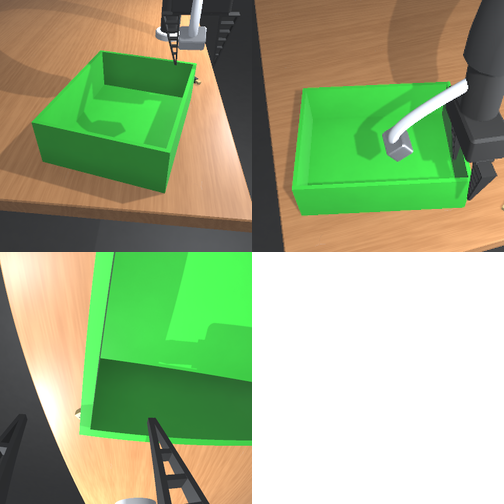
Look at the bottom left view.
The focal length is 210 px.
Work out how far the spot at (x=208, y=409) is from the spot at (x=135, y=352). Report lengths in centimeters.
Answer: approximately 7.8 cm
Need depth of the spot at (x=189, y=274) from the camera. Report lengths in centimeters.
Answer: approximately 14.8 cm
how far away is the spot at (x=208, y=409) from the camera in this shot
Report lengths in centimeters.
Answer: approximately 16.0 cm
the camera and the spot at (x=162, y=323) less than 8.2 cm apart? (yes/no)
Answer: no
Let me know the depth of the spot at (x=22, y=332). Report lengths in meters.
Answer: approximately 0.175 m
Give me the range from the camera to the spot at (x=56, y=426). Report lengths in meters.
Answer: approximately 0.250 m
